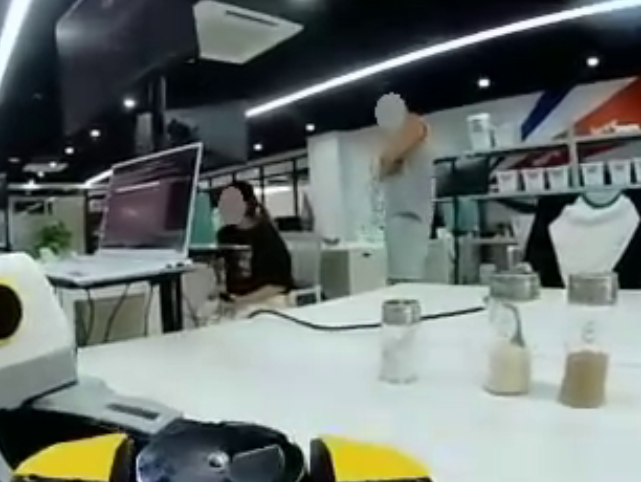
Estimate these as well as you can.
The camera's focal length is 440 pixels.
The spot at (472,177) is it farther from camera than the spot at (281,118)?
no

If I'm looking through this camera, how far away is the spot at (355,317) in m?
0.87 m

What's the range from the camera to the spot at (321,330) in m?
0.77 m

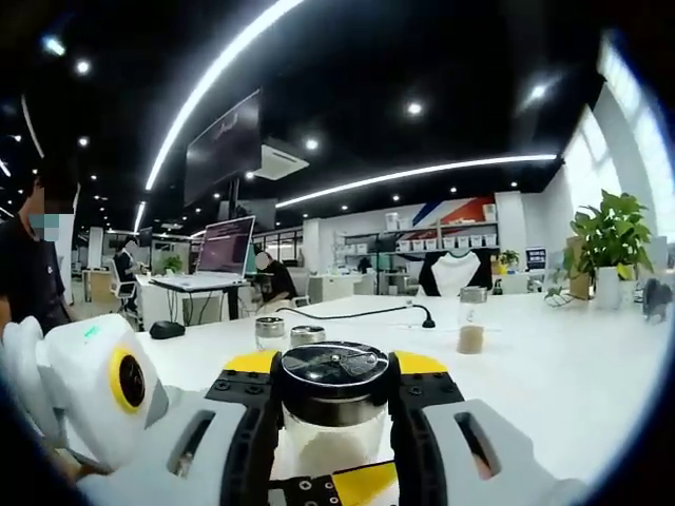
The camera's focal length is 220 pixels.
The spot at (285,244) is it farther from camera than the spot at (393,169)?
yes

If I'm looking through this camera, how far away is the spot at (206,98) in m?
1.85 m

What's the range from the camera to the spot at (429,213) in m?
5.27 m

